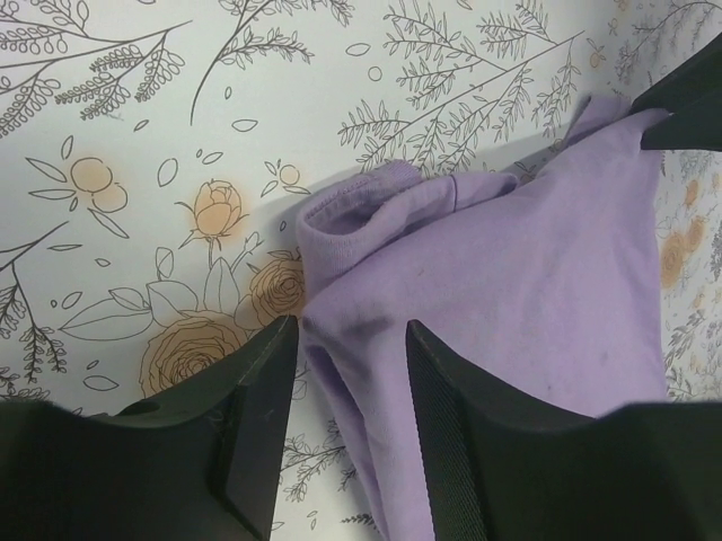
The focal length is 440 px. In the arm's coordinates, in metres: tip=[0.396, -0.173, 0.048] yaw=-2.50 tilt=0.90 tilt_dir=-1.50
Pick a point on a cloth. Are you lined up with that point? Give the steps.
Cloth: pixel (533, 276)
Going straight down, the gripper lands at: (346, 327)
Gap right in the picture ≈ 0.095 m
Gap up in the picture ≈ 0.010 m
Picture right, in the arm's axes = (cos(yaw), sin(yaw)) = (cos(-2.50), sin(-2.50)) = (-0.801, -0.598)
Picture up, in the arm's axes = (-sin(yaw), cos(yaw)) = (0.598, -0.801)
Move = gap right * picture right + gap up * picture up = 0.095 * (-0.801, -0.598) + 0.010 * (0.598, -0.801) = (-0.070, -0.065) m
New position = tip + move = (0.396, -0.173) + (-0.070, -0.065) = (0.326, -0.238) m
Distance to move = sqrt((-0.070)^2 + (-0.065)^2) = 0.096 m
Lined up (within 0.02 m)? 0.096 >= 0.02, so no
